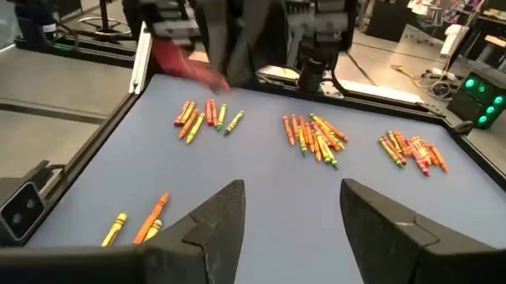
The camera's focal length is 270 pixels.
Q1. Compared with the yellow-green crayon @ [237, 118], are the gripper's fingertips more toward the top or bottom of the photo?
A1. Bottom

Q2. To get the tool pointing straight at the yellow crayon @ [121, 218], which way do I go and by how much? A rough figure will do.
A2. Left 7 inches / down 5 inches

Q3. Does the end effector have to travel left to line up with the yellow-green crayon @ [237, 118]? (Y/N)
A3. Y

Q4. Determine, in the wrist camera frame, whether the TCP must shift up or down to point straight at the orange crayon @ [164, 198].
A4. Down

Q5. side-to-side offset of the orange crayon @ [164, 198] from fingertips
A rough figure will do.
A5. Left 5 inches

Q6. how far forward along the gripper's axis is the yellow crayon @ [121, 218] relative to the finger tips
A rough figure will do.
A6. 6 inches

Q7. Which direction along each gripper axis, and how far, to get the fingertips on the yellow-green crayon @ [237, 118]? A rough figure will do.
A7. Left 3 inches / down 3 inches / forward 16 inches

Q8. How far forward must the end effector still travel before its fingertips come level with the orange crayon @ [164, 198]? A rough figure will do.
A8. 8 inches

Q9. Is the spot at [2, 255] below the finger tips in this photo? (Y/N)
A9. Y

